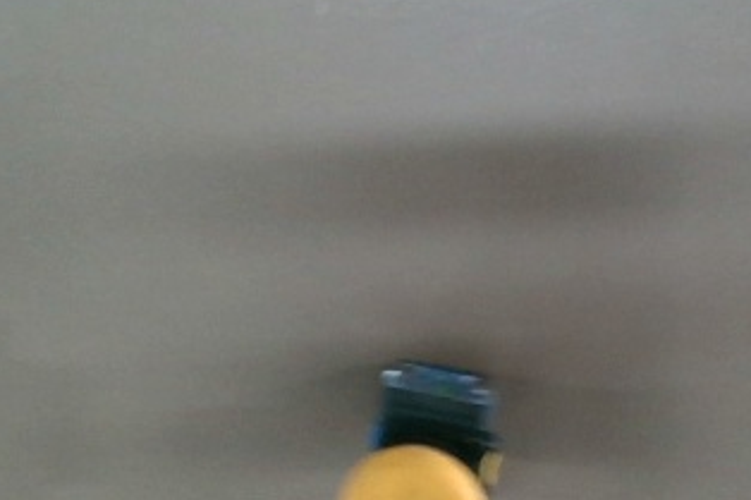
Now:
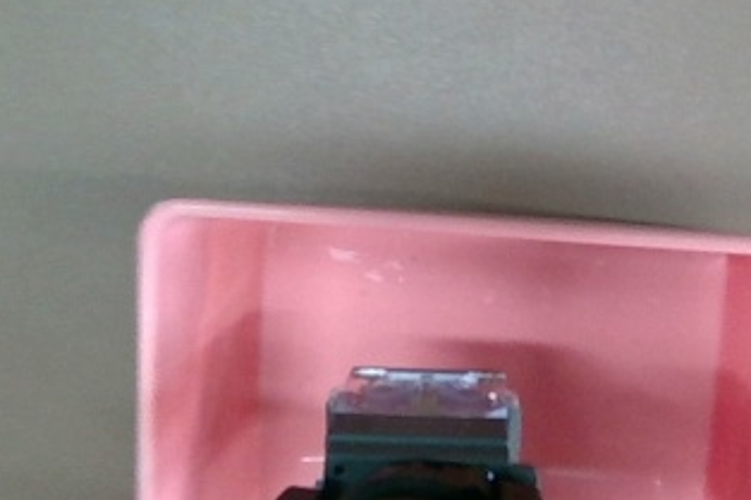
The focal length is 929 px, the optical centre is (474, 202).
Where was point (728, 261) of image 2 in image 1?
out of view
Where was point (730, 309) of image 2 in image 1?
out of view
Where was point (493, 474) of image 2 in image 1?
on the gripper
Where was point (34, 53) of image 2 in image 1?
out of view
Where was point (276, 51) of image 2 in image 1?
out of view
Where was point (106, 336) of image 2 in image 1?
out of view
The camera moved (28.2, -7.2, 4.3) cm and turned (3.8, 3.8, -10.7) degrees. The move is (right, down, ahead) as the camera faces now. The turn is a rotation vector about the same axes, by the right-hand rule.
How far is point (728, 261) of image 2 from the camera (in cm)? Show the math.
Same point in image 1: out of view, so can't triangulate
Depth by eye ~ 25.5 cm
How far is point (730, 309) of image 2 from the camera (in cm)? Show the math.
Same point in image 1: out of view, so can't triangulate
Depth by eye ~ 25.2 cm
